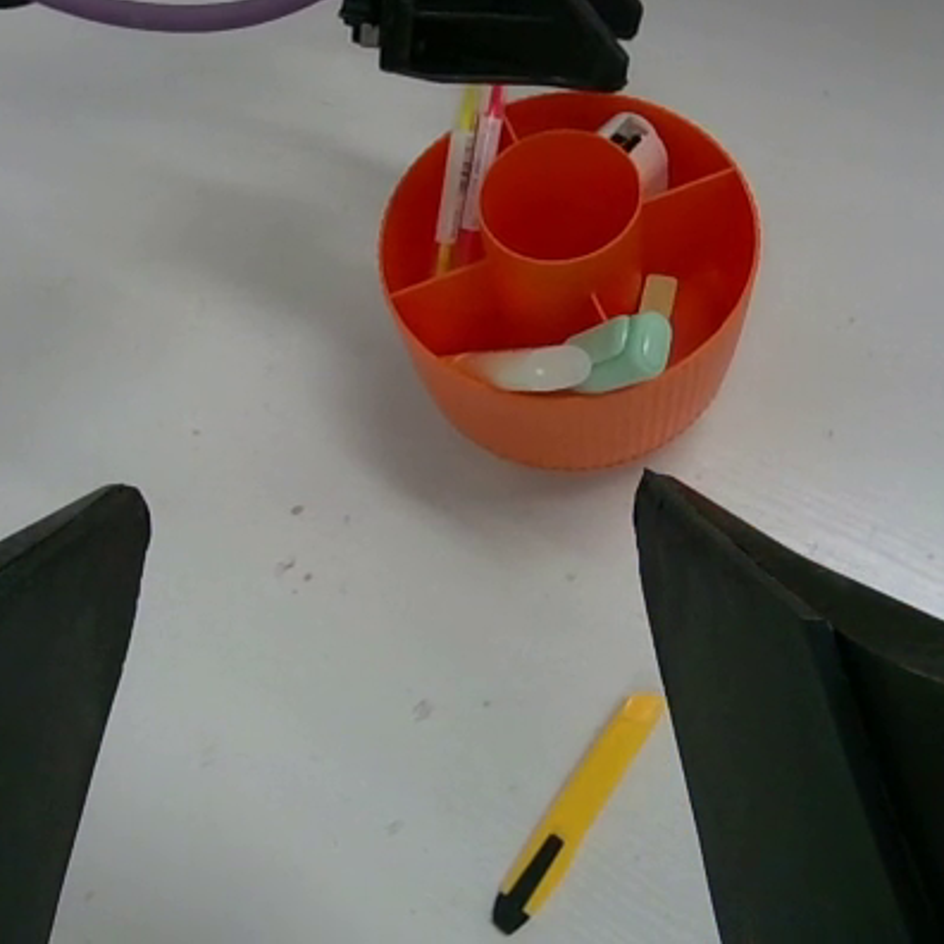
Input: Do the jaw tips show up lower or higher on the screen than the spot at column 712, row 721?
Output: Higher.
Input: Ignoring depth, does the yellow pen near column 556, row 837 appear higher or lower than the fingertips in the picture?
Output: Lower.
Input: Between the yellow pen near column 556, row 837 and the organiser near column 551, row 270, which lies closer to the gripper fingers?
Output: The organiser.
